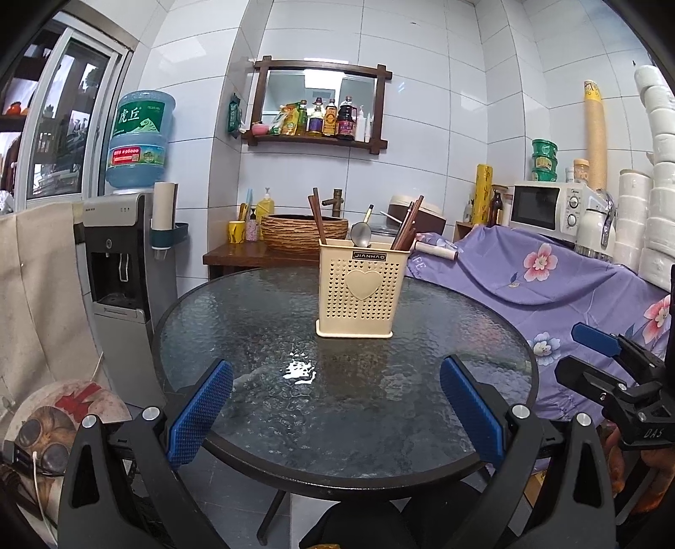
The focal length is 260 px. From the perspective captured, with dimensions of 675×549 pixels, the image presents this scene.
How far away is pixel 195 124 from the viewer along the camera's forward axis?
2.655ft

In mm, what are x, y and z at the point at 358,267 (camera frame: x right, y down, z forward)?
(33, -26, 398)

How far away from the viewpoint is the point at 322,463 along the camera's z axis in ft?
0.66

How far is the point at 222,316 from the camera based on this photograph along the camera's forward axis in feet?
1.53

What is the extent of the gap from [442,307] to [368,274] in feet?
1.02

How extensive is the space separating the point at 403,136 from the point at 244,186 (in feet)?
3.08

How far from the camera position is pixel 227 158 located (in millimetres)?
1049

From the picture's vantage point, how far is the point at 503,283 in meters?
0.87

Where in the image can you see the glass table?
(253,329)

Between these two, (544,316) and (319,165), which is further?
(319,165)

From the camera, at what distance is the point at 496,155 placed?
1.24 m

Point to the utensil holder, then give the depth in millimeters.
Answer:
[358,287], 410 millimeters

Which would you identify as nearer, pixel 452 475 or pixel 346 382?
pixel 452 475

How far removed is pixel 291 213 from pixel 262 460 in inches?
51.35

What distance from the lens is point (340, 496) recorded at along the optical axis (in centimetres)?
17.1

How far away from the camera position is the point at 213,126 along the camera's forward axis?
0.82 m

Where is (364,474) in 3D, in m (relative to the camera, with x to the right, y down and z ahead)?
(0.025, 0.173, 0.189)

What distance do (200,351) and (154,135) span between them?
853 mm

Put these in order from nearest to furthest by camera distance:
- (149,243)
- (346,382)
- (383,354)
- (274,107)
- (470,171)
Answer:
(346,382)
(383,354)
(149,243)
(274,107)
(470,171)
